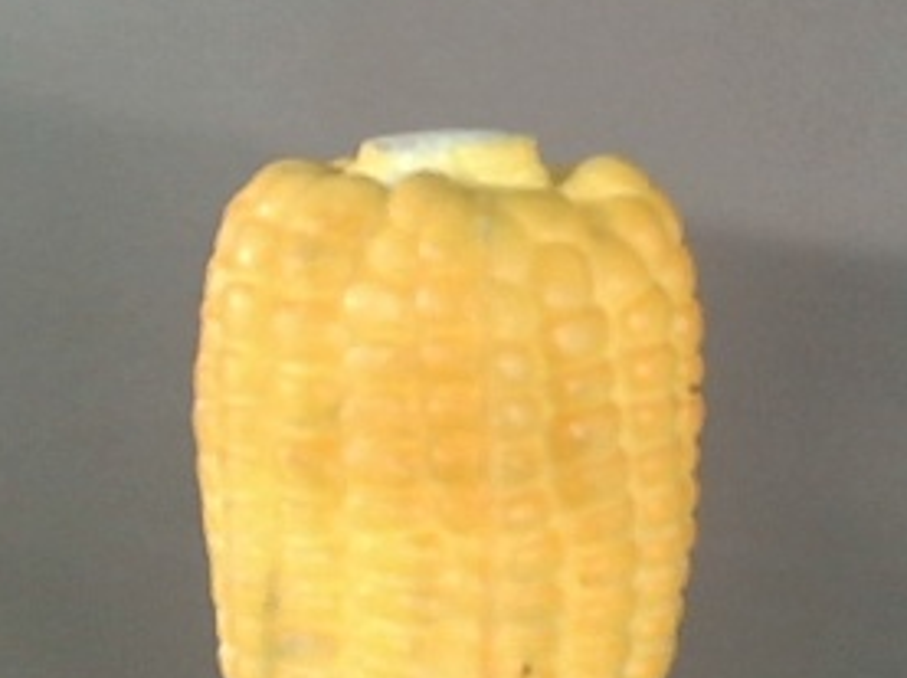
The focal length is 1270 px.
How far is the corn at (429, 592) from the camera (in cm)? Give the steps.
Physical size ~ 4.6 cm
Edge pixels: (214, 592), (682, 592)
Size in the image = 682 - 214 = 468 px
Distance from the camera = focal length * physical size / size in the image = 1270 * 4.6 / 468 = 12.5 cm
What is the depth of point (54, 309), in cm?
25.4
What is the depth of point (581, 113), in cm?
24.4
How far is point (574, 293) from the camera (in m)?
0.12
